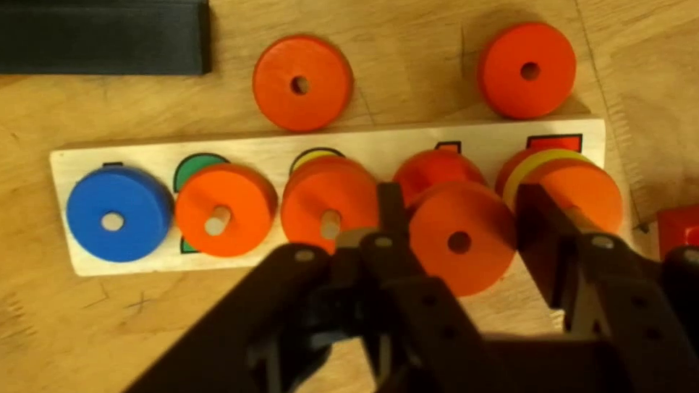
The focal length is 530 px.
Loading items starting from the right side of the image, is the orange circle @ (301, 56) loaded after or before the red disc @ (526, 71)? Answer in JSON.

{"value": "after"}

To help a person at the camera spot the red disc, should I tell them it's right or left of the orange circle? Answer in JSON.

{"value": "right"}

